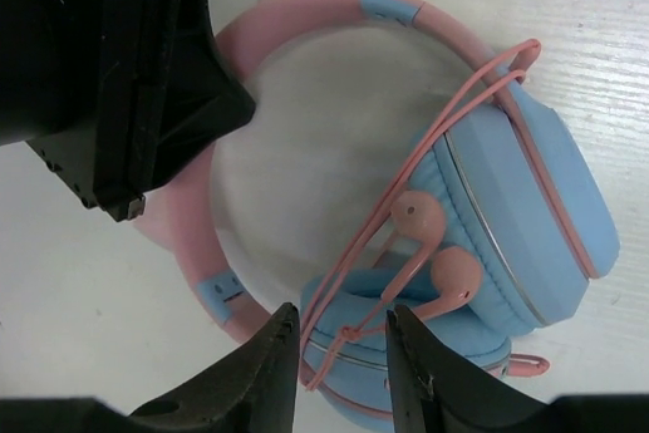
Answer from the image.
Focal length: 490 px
Taking x as the pixel column, increasing rightward, which object would argmin over x return: the light blue ear cup at x=475, y=168 or the pink headband at x=296, y=13?
The pink headband
Suppose the image is rotated so its left edge becomes the top edge. Would the light blue ear cup at x=475, y=168 be below or above the pink headband at x=296, y=13?
Below
Ranking the objects by how close they appear to the image's bottom edge, closest first, does the pink headband at x=296, y=13 rank above the light blue ear cup at x=475, y=168?
No
